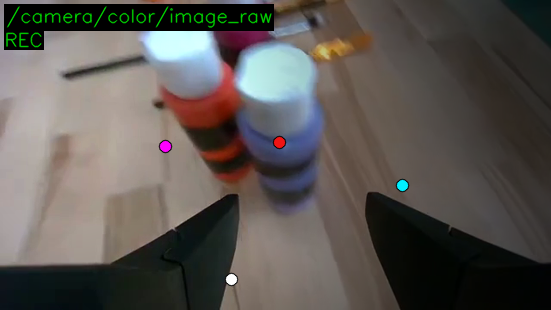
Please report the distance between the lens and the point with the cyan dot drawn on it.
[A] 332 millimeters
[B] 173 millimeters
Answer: [B]
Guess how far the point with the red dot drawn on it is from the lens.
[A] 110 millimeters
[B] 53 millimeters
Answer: [A]
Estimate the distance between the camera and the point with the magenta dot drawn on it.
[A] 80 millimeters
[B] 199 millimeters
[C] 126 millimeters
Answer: [B]
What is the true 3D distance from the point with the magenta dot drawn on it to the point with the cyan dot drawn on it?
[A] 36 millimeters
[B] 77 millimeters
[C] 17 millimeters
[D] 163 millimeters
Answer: [D]
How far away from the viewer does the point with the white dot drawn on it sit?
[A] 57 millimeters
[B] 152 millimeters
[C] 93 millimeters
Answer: [B]
